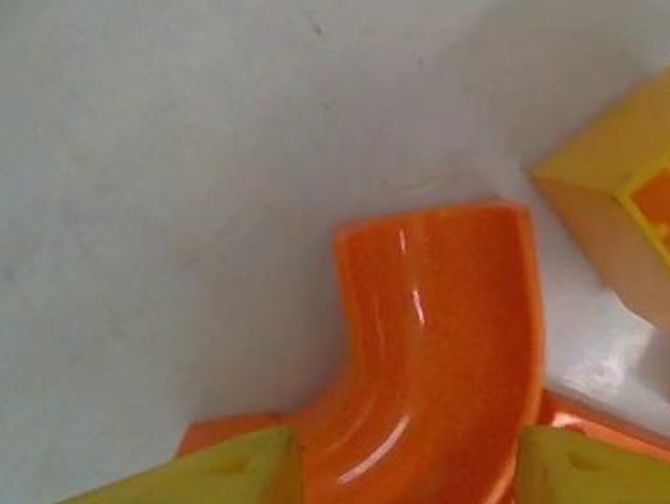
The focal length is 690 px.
sensor-to-curved orange brick at (432, 367) distance (millimetres): 118
direct distance point (290, 0)–the curved orange brick at (432, 367) (millimetres): 67
point (570, 259) farther than point (656, 315) by (millimetres): 22
point (577, 95) ↔ point (81, 148) distance (millimetres): 88
